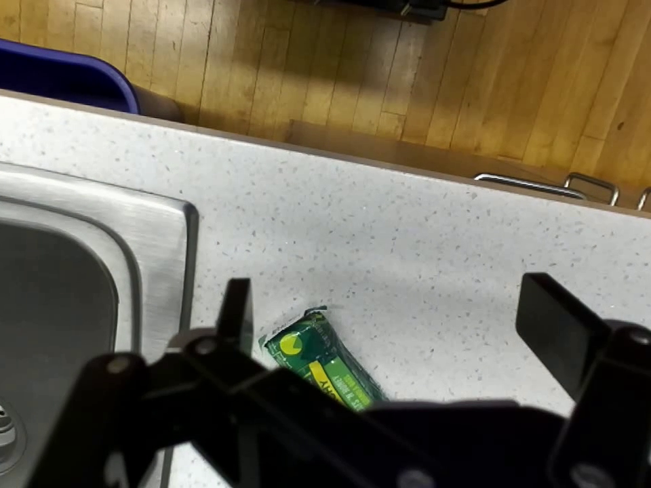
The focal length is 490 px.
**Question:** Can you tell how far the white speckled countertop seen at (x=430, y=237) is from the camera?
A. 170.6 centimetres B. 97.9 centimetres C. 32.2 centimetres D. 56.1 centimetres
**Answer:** C. 32.2 centimetres

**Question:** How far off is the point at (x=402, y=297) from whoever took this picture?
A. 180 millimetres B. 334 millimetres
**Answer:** B. 334 millimetres

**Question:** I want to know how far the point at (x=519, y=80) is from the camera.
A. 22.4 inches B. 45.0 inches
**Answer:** B. 45.0 inches

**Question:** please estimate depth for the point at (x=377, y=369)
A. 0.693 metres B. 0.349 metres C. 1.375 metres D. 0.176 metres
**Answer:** B. 0.349 metres

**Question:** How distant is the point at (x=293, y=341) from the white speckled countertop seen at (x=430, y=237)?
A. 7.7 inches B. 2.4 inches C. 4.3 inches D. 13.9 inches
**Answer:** C. 4.3 inches

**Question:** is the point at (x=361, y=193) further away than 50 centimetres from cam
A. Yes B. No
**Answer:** B. No

